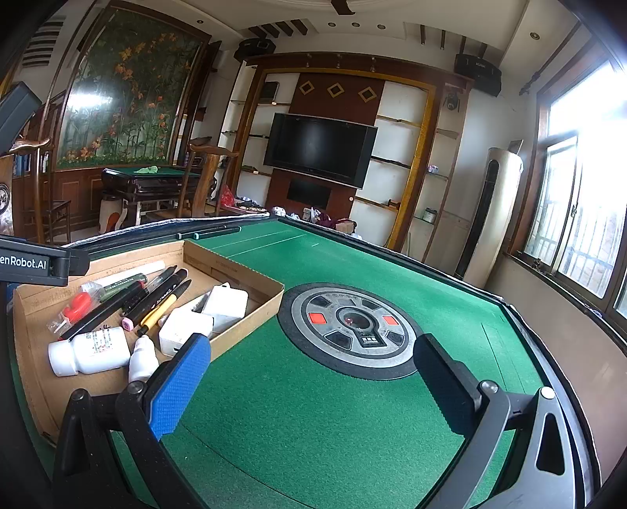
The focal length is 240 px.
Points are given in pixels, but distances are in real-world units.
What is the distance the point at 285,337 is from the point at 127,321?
17.7 cm

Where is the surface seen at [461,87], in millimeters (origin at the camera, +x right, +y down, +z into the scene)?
(1541, -1824, 1618)

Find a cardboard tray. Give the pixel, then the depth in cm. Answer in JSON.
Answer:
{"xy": [243, 333], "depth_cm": 23.4}

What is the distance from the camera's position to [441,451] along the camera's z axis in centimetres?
14.5

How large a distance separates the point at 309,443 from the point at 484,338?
39.9cm

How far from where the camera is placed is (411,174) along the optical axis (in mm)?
2121

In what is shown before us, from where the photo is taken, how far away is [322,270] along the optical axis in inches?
19.25

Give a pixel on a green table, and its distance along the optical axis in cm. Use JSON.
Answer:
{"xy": [314, 423], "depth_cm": 16.7}

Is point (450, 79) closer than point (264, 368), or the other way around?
point (264, 368)

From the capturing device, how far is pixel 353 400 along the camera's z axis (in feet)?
0.657

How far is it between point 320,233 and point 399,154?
6.363ft

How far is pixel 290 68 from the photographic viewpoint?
2.248m

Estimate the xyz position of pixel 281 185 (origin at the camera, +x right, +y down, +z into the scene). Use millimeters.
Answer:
(-368, -941, 2771)

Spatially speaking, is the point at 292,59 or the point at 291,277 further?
the point at 292,59

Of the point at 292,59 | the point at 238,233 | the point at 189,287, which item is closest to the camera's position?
the point at 189,287

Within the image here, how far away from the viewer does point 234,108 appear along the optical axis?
2.661 m

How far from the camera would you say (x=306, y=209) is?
267.0 cm

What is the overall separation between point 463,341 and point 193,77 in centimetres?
403.0

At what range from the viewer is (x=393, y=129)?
2123mm
